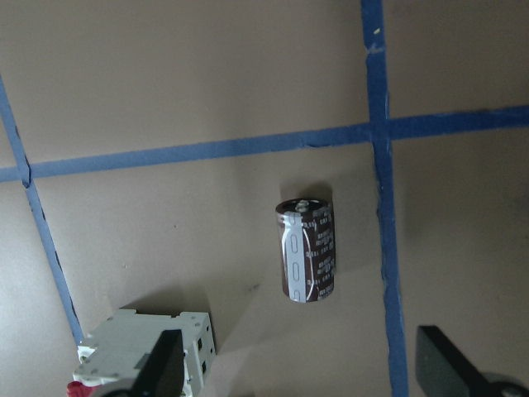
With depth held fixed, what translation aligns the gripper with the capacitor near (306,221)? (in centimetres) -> 1 centimetre right, 4 centimetres up
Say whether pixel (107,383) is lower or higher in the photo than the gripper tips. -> lower
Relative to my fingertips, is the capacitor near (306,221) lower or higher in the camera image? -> higher
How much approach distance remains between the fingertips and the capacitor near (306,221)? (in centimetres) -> roughly 4 centimetres
